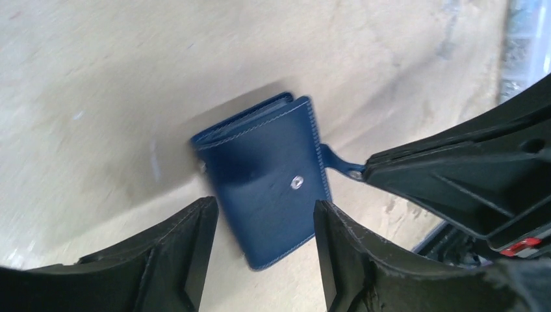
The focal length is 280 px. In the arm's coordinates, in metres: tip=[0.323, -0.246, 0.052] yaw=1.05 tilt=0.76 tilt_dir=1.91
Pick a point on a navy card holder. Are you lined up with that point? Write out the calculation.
Navy card holder: at (260, 152)
Spot straight below the gripper: (245, 189)
Gap right in the image ≈ 0.010 m
Gap up in the image ≈ 0.022 m
Image right, in the arm's axes = (cos(yaw), sin(yaw)) = (cos(1.05), sin(1.05)) = (0.498, 0.867)
Image up, in the arm's axes = (-sin(yaw), cos(yaw)) = (-0.867, 0.498)
Move = gap right · image right + gap up · image up = 0.010 · (0.498, 0.867) + 0.022 · (-0.867, 0.498) = (-0.014, 0.020) m
Target = tip + move = (0.323, -0.246) + (-0.014, 0.020) = (0.309, -0.226) m
Distance to move = √((-0.014)² + 0.020²) = 0.024 m
Lined up (within 0.02 m)? 0.024 ≥ 0.02, so no
